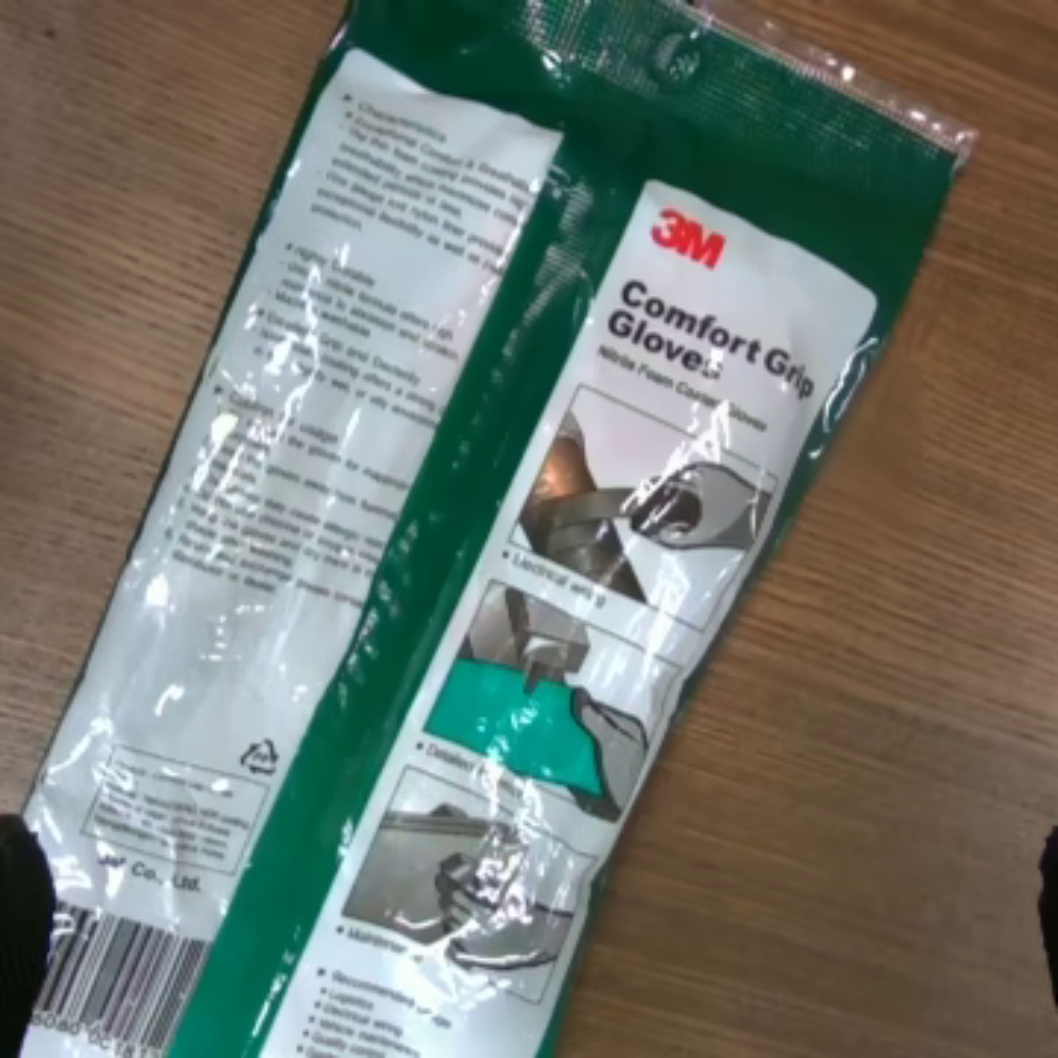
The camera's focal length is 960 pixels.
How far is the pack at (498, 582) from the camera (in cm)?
21.3
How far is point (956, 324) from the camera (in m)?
0.230
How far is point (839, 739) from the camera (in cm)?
23.7
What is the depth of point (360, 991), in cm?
22.0
